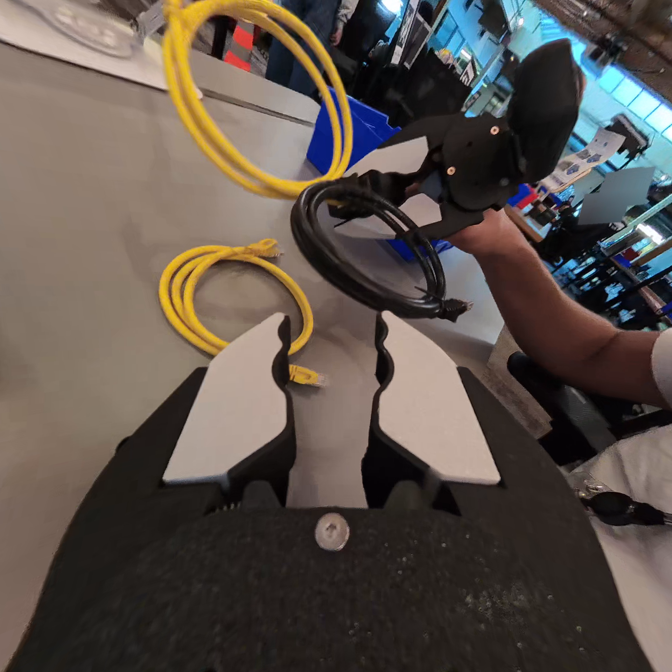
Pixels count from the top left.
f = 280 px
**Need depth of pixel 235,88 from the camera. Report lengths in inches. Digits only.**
20

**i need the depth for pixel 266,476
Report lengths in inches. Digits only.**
3

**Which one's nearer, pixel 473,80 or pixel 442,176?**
pixel 442,176

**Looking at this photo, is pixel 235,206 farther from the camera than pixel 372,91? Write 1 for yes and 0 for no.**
0

